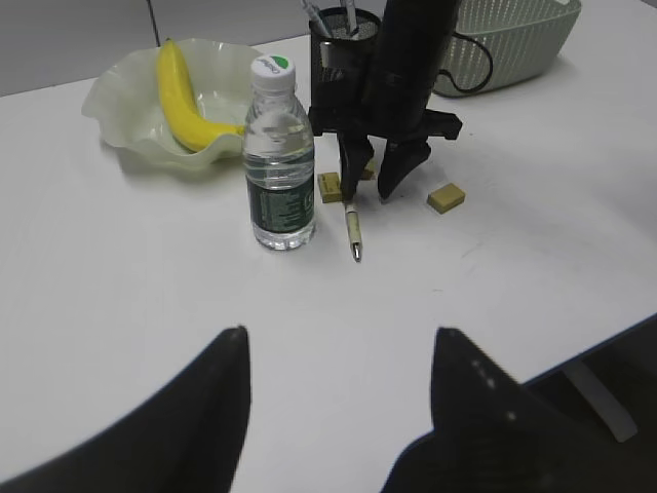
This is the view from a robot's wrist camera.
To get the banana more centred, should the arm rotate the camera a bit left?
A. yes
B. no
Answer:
A. yes
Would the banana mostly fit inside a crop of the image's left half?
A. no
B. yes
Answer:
B. yes
